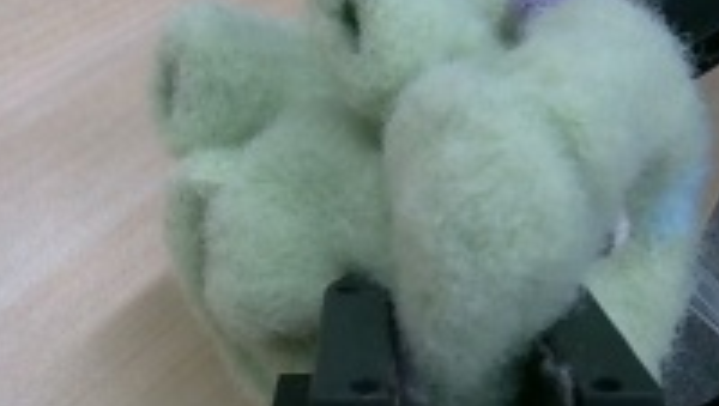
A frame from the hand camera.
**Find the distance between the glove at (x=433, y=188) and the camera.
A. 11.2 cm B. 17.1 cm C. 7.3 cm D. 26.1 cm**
C

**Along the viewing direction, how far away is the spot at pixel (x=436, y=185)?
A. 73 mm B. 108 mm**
A

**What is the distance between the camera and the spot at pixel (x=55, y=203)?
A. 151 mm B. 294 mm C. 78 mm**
A

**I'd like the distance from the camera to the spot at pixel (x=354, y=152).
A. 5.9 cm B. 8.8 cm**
B

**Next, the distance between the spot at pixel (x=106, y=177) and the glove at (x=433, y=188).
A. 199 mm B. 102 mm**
B

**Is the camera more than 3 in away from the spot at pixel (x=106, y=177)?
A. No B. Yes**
B

